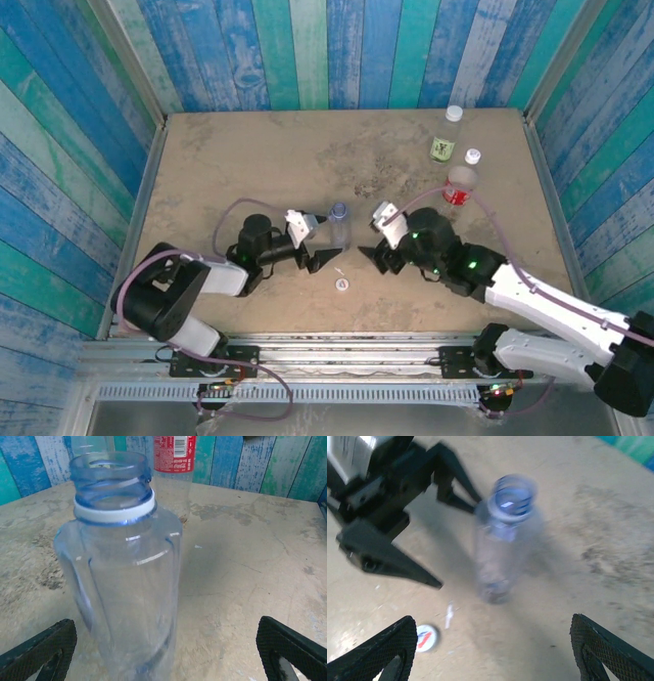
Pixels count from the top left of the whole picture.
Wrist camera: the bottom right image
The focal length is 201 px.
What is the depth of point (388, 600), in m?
0.27
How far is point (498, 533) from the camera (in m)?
0.15
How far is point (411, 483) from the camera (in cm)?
17.9
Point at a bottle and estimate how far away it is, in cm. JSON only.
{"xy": [505, 538], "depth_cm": 15.4}
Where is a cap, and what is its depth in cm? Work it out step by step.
Position in the image: (426, 636)
Edge pixels: (426, 650), (427, 624)
Span in pixels = √((427 - 426)² + (650 - 624)²) = 26 px
Real span ≈ 3.1 cm
Depth = focal length × real span / span in pixels = 201 × 3.1 / 26 = 24.0 cm
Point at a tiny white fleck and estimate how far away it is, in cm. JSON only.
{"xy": [448, 615], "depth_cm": 26.9}
